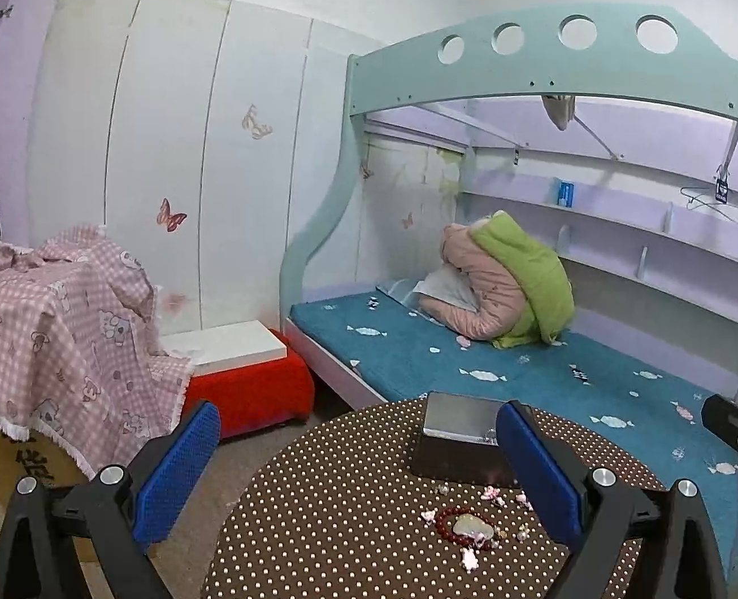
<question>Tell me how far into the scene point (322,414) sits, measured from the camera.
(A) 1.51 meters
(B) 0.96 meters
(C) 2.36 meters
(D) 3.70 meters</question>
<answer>A</answer>
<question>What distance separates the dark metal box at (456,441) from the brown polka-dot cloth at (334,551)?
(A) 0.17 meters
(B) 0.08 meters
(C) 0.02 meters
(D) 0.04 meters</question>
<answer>A</answer>
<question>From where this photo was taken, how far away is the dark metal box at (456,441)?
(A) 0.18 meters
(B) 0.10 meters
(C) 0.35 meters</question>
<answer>C</answer>
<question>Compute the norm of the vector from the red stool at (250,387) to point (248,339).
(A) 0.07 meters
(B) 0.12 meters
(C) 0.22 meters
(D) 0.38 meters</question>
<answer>C</answer>
